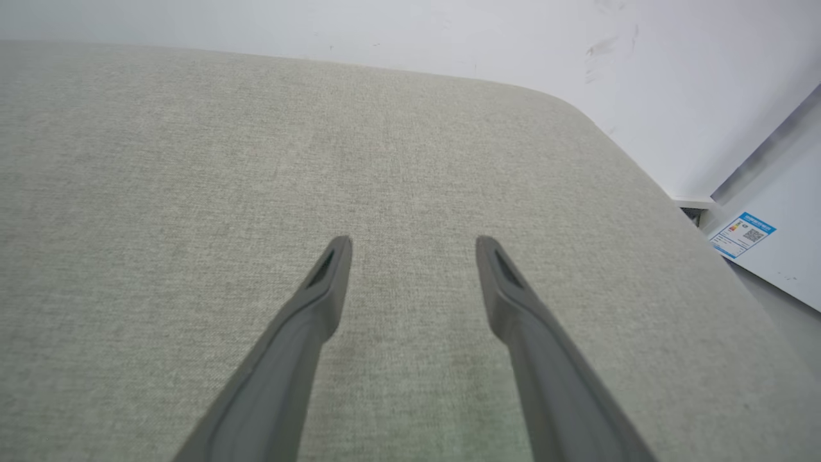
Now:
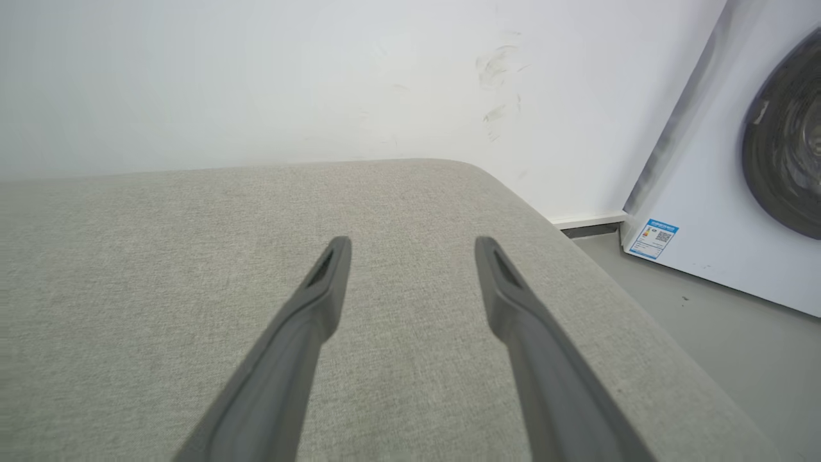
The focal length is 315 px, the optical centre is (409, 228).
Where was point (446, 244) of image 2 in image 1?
[538, 181]
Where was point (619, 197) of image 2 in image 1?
[712, 181]
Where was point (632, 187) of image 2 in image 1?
[731, 172]
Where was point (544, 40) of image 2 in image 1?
out of view
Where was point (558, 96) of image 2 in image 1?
[683, 40]
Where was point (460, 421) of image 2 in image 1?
hidden
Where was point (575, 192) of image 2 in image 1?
[664, 165]
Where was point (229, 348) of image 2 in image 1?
[268, 250]
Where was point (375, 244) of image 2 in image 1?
[452, 165]
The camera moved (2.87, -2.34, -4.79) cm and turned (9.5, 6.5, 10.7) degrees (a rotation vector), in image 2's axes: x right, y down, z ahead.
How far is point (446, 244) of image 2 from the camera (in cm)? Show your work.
Match in image 1: (538, 181)
Lens distortion: small
With the camera's turn undone = (538, 181) rotated by (-9.5, -6.5, -10.7) degrees = (491, 215)
Parallax in x = 491 − 446 = 45 px
Pixels from centre = 491 − 409 = 82 px
Depth = (focal length × move right − pixels from centre × move ahead) ÷ parallax = (315 × 2.87 − 82 × (-4.79)) ÷ 45 = (904.05 − (-392.78)) ÷ 45 = 1296.83 ÷ 45 = 28.8 cm
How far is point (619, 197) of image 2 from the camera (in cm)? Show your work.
Match in image 1: (712, 181)
Lens distortion: too large to triangulate
Depth by eye ≈ 88.8 cm
